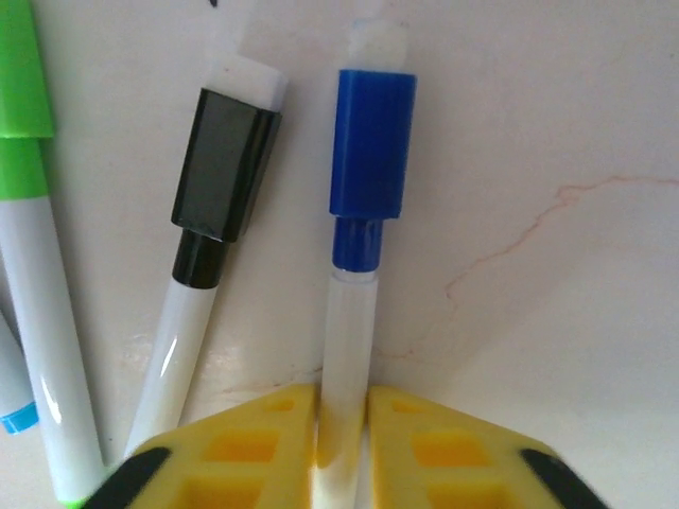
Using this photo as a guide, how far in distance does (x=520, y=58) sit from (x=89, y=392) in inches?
4.45

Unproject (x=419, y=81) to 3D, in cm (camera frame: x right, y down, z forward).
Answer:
(1.5, -3.1, 7.4)

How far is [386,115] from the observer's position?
0.213 ft

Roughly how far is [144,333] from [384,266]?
0.177 feet

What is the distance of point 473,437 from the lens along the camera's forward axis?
0.223ft

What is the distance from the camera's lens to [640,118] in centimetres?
7.4

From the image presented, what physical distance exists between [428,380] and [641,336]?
0.146 ft

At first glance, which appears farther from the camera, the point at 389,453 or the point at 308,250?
the point at 308,250

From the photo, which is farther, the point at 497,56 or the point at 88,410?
the point at 88,410

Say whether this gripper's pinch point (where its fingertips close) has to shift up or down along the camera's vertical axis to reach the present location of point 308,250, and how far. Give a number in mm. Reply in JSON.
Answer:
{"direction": "up", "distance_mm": 34}

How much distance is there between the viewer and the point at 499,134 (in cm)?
7.6

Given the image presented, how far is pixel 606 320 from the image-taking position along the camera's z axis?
84 millimetres

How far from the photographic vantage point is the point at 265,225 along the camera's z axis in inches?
3.24

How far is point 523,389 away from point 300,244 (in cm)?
5.7

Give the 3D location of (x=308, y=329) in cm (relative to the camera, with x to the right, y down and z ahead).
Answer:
(-0.6, 1.6, 8.8)

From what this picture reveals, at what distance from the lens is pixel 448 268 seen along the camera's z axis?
0.272 ft

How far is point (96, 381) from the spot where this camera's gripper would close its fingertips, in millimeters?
56

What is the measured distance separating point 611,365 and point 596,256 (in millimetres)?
25

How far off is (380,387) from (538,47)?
0.07 metres

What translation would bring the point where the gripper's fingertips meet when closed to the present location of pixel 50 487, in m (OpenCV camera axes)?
(-0.073, 0.024, 0.009)

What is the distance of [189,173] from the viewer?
0.07m

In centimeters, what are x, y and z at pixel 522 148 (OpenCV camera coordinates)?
(3.4, -1.9, 7.6)

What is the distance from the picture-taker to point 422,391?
0.09m

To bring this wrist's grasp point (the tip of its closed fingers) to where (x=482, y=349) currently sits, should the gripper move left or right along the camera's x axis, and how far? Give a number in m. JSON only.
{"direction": "right", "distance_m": 0.029}

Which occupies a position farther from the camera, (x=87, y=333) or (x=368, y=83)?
(x=87, y=333)
